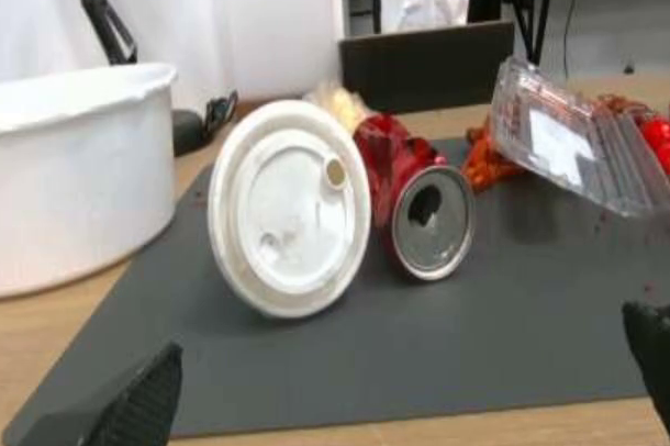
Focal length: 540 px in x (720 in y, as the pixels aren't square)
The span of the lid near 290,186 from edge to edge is 8.7 centimeters.
